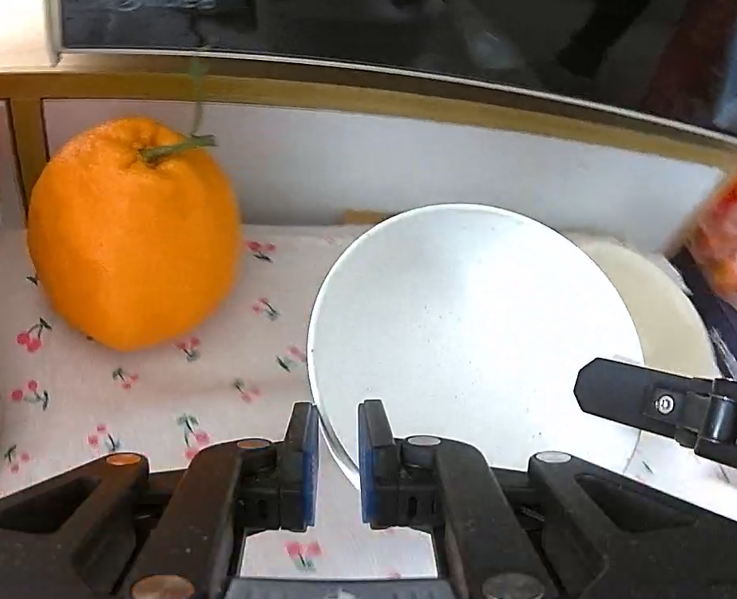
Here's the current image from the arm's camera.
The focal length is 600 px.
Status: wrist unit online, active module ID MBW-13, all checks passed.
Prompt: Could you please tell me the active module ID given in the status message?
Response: The active module ID is MBW-13.

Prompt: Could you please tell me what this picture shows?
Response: It shows a black gripper reaching over a patterned cloth towards a white bowl, with an orange fruit to the left.

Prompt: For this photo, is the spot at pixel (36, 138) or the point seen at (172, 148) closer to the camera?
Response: the point seen at (172, 148)

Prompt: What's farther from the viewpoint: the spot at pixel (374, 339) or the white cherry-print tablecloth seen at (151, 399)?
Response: the white cherry-print tablecloth seen at (151, 399)

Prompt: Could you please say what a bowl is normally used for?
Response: A bowl is normally used for holding or serving food.

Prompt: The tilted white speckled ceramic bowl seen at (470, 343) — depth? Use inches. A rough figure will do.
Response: 8 inches

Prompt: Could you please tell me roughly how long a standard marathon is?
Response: A standard marathon is about 42.2 kilometres long.

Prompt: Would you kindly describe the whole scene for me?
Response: A large orange fruit with a green stem sits on a pale cloth printed with little cherries, and a tilted white bowl is beside it. Black gripper fingers come in from the bottom of the view. Behind them are a pale wall, a yellowish-brown strip and a dark glossy panel.

